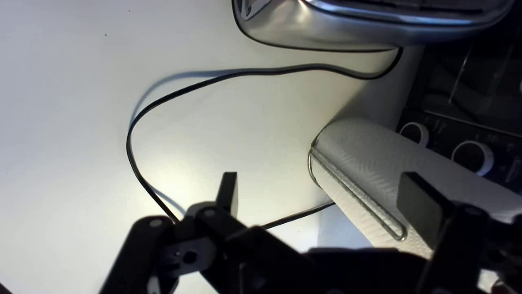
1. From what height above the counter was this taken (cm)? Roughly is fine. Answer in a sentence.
The camera is at 42 centimetres.
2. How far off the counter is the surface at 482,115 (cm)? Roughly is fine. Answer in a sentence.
Its height is 12 centimetres.
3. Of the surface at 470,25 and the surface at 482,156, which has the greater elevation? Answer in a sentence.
It's the surface at 470,25.
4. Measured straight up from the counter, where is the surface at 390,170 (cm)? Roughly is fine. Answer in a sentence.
Its height is 17 centimetres.
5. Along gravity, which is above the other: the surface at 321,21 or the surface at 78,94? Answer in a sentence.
The surface at 321,21 is higher.
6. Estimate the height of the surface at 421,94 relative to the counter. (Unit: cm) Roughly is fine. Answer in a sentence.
It's 3 centimetres up.
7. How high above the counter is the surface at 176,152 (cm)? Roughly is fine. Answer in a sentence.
It's 0 centimetres up.
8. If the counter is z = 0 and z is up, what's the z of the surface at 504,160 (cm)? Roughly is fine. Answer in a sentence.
It's 17 centimetres up.
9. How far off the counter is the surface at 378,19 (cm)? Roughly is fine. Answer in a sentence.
Its height is 18 centimetres.
